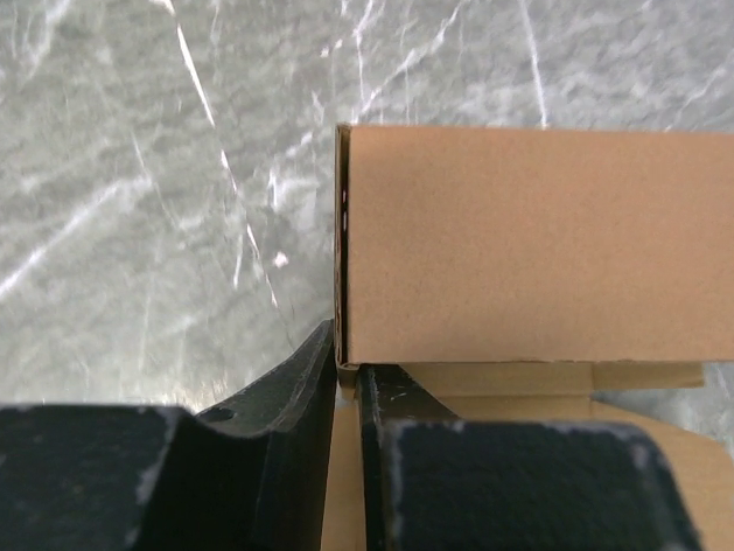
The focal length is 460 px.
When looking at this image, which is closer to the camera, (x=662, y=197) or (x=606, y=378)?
(x=662, y=197)

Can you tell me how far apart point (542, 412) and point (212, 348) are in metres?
0.139

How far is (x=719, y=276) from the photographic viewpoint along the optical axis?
0.349ft

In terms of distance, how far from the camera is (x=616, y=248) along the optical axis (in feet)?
0.352

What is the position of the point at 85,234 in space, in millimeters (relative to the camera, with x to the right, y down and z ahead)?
(-119, -18, 192)

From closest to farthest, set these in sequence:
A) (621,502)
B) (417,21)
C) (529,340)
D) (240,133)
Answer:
(621,502)
(529,340)
(240,133)
(417,21)

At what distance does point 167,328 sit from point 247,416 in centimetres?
12.7

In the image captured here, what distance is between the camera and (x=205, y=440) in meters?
0.041

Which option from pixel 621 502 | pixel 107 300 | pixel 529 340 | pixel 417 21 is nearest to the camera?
pixel 621 502

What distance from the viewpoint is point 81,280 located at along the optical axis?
18.5 centimetres

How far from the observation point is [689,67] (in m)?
0.295

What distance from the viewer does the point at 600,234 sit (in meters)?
0.108

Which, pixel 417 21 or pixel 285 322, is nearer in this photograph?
pixel 285 322

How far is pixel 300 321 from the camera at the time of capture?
19.6 cm

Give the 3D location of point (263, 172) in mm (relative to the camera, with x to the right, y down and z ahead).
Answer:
(-49, -49, 216)

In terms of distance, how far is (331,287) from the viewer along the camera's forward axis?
0.203 m

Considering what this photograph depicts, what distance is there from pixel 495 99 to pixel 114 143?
0.647 ft

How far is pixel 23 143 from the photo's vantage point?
20.0cm

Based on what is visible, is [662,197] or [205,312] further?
[205,312]

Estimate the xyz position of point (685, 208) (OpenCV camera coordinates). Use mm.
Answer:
(78, -16, 111)

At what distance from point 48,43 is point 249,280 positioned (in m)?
0.154

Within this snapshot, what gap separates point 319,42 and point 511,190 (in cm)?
18.3

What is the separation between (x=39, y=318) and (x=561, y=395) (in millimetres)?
216
